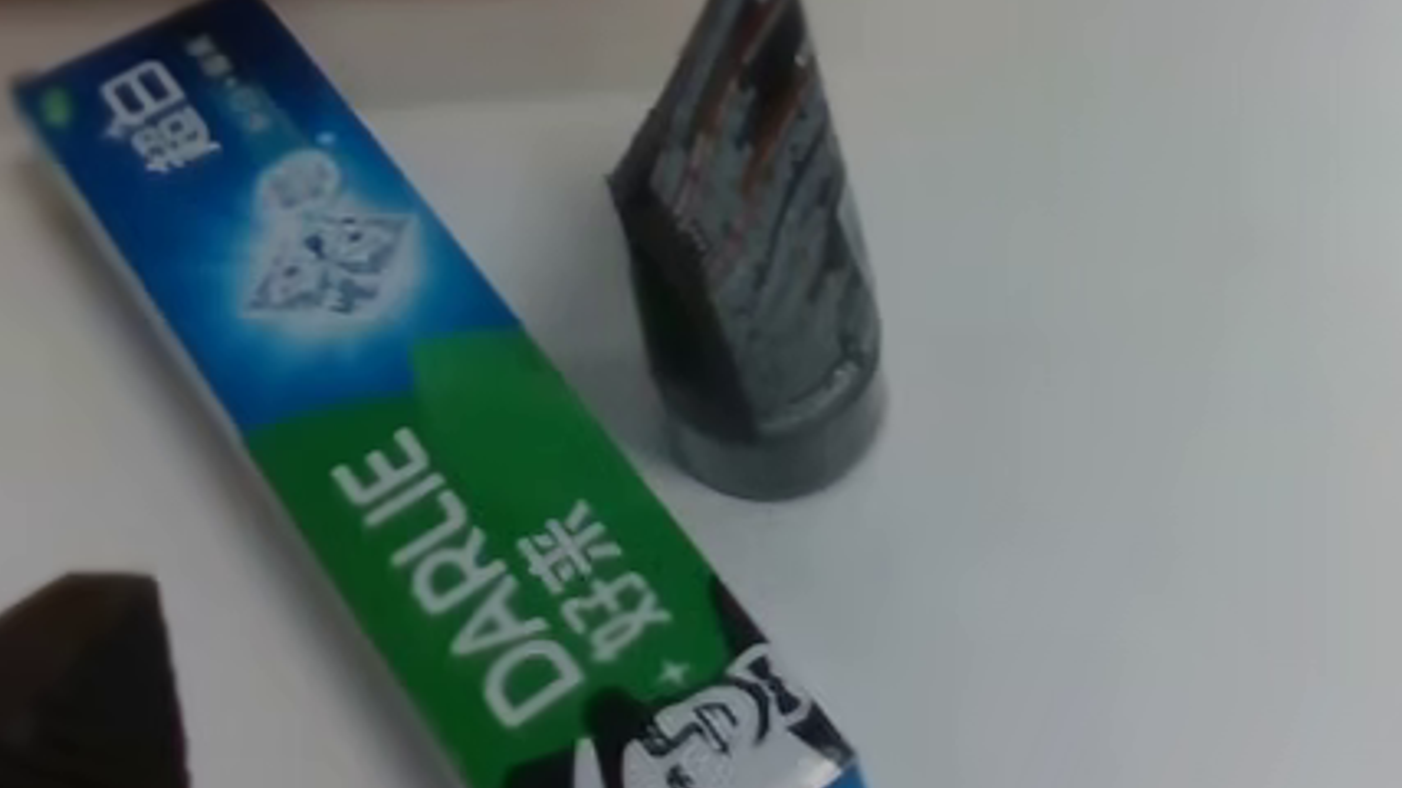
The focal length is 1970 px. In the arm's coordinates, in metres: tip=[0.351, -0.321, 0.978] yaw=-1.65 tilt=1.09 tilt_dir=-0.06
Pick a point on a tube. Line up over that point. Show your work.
Tube: at (746, 251)
Where the gripper would land: below the picture
Gap right in the picture: about -0.043 m
Gap up in the picture: about 0.168 m
Picture right, in the arm's axes = (cos(yaw), sin(yaw)) = (cos(-1.65), sin(-1.65)) = (-0.079, -0.997)
Picture up, in the arm's axes = (-sin(yaw), cos(yaw)) = (0.997, -0.079)
Move = gap right * picture right + gap up * picture up = -0.043 * (-0.079, -0.997) + 0.168 * (0.997, -0.079) = (0.171, 0.030) m
New position = tip + move = (0.351, -0.321) + (0.171, 0.030) = (0.522, -0.291) m
Distance to move = sqrt(0.171^2 + 0.030^2) = 0.174 m
Lined up to begin with (within 0.02 m)? 0.174 >= 0.02, so no
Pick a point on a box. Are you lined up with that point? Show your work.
Box: at (441, 464)
Where the gripper would land: below the picture
Gap right in the picture: about -0.106 m
Gap up in the picture: about 0.154 m
Picture right, in the arm's axes = (cos(yaw), sin(yaw)) = (cos(-1.65), sin(-1.65)) = (-0.079, -0.997)
Picture up, in the arm's axes = (-sin(yaw), cos(yaw)) = (0.997, -0.079)
Move = gap right * picture right + gap up * picture up = -0.106 * (-0.079, -0.997) + 0.154 * (0.997, -0.079) = (0.162, 0.094) m
New position = tip + move = (0.351, -0.321) + (0.162, 0.094) = (0.513, -0.227) m
Distance to move = sqrt(0.162^2 + 0.094^2) = 0.187 m
Lined up (within 0.02 m)? 0.187 >= 0.02, so no
